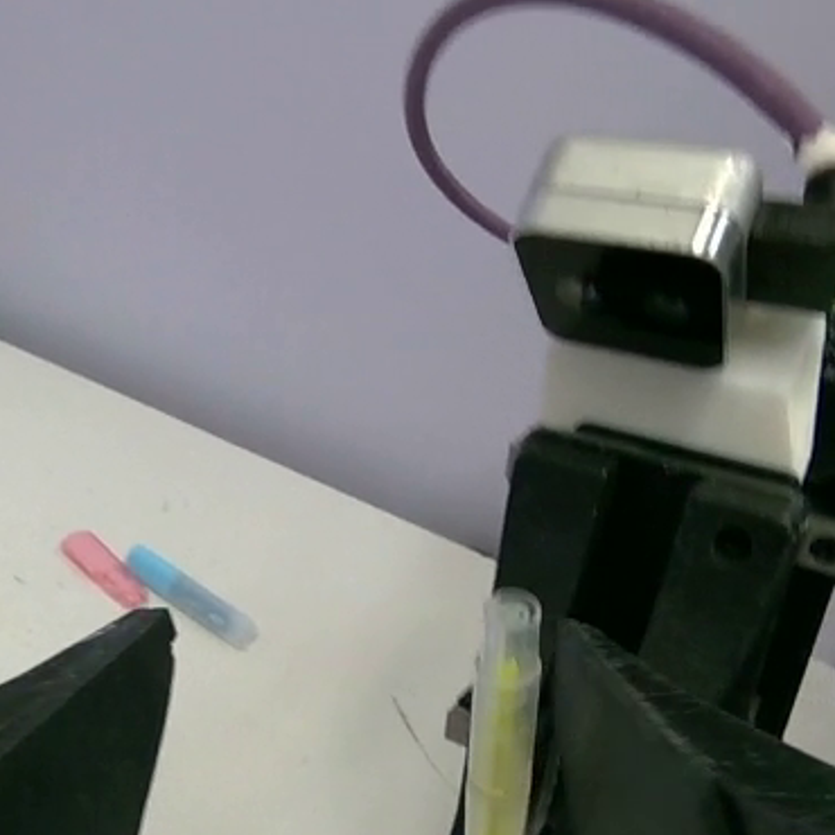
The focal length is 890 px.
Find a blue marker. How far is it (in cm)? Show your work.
Location: (154, 569)
Edges: (129, 555), (251, 641)
Apparent size = √((251 - 129)² + (641 - 555)²) = 149 px
True size ≈ 11.7 cm
Distance from the camera = focal length × true size / apparent size = 890 × 11.7 / 149 = 69.9 cm
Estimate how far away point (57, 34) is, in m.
0.742
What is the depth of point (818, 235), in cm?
15.4
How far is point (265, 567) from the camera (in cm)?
73.1
